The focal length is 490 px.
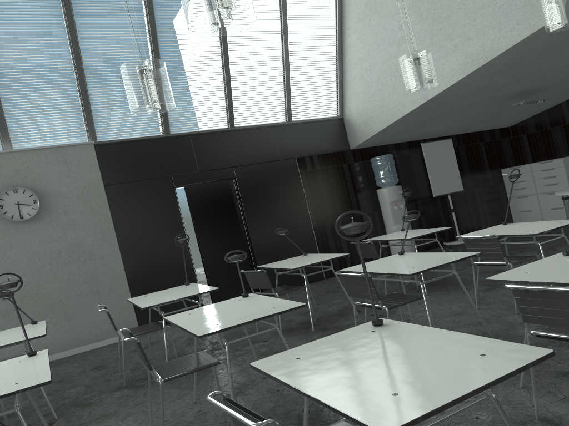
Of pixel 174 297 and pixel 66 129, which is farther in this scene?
pixel 66 129

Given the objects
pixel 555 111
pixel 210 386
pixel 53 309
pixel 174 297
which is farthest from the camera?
pixel 555 111

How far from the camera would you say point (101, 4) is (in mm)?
6162

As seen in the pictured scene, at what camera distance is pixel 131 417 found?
11.6ft

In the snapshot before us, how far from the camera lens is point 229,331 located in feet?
18.2

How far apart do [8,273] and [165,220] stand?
13.0 ft

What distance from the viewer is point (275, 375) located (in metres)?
1.85

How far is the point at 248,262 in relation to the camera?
7.31 metres

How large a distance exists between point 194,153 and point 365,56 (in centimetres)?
298

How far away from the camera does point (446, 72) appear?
20.4 feet

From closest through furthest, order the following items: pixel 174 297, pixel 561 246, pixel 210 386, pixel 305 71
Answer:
pixel 210 386
pixel 174 297
pixel 561 246
pixel 305 71

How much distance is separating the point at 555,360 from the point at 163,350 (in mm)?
3781

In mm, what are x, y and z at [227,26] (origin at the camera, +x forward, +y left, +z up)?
(2735, 316, 1035)

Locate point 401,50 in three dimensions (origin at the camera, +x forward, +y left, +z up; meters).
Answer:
(6.83, -1.62, 2.26)

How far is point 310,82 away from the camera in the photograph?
7842 mm

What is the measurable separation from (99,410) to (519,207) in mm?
8518

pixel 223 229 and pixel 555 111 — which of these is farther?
pixel 555 111

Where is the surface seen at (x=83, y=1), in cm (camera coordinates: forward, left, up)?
(602, 245, 258)

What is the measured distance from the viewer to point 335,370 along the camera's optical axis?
5.84 feet

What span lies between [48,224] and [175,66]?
2.67 metres

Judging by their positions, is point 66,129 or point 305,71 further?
point 305,71

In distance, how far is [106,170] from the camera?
21.2ft

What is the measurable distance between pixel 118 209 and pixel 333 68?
13.3 ft
